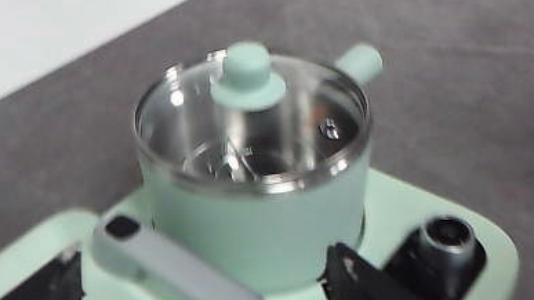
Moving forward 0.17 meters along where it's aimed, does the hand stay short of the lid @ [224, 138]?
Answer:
yes
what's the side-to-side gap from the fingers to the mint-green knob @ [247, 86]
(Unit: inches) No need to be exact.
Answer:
1 inch right
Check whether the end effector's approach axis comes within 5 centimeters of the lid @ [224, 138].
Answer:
no
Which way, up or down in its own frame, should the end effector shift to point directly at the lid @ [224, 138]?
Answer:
down
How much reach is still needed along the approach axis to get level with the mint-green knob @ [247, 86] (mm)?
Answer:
269 millimeters
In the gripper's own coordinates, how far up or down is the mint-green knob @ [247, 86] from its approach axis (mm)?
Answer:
down: 49 millimeters
